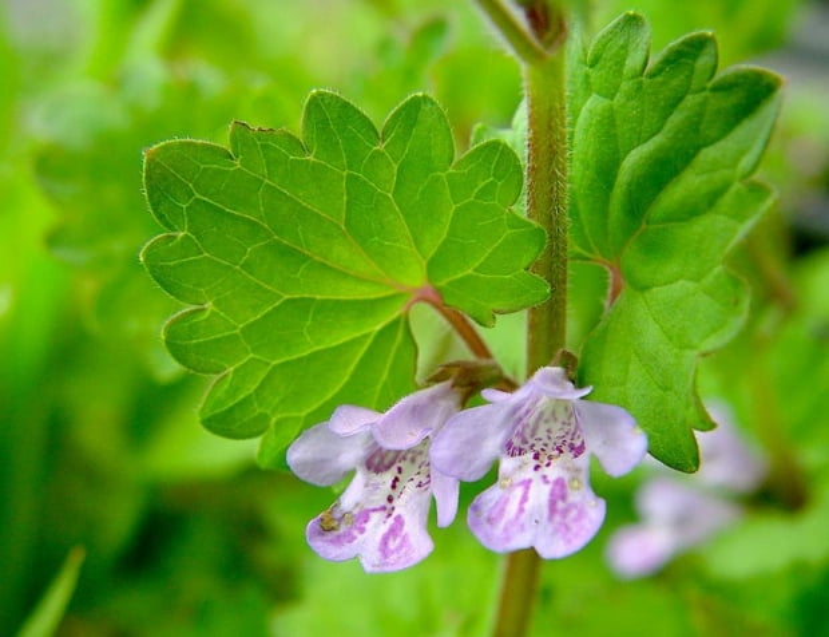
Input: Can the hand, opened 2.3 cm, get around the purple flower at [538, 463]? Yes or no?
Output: yes
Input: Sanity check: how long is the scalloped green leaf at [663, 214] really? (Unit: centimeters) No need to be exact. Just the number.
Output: 3
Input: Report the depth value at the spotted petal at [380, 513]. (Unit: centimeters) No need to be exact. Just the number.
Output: 11
